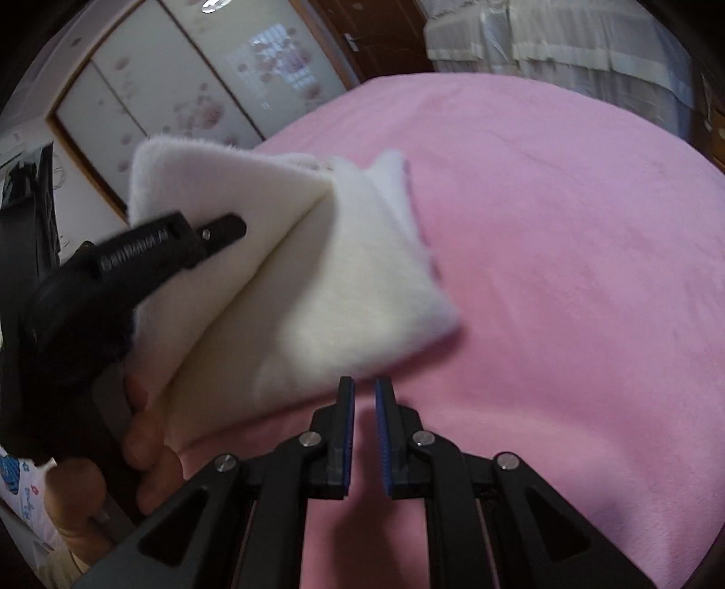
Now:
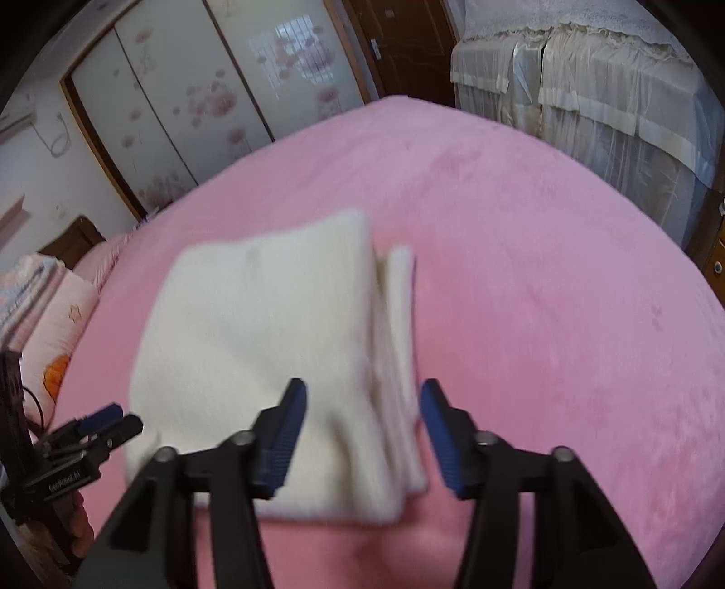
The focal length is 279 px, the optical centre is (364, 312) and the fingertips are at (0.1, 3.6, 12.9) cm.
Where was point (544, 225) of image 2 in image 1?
[531, 119]
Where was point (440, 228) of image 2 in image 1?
[431, 137]
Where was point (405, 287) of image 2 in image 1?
[401, 171]
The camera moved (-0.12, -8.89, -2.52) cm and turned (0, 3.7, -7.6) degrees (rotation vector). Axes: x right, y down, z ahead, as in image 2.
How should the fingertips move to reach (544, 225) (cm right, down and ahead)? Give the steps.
Match in image 1: (531, 119)
Lens distortion: too large to triangulate
Depth by eye ≈ 23.8 cm
Right of the camera ≈ 19.1 cm
Down from the camera ≈ -9.2 cm
From the fingertips = (right, down, depth) − fingertips = (19.1, -9.2, 23.8) − (0.1, 3.6, 12.9) = (19.0, -12.8, 10.9) cm
Between the fingers? no
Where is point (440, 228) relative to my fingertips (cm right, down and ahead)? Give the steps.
Match in image 1: (431, 137)
Lens distortion: too large to triangulate
Depth by eye ≈ 28.6 cm
Right of the camera ≈ 8.3 cm
Down from the camera ≈ -9.2 cm
From the fingertips = (right, down, depth) − fingertips = (8.3, -9.2, 28.6) − (0.1, 3.6, 12.9) = (8.2, -12.8, 15.7) cm
Between the fingers? no
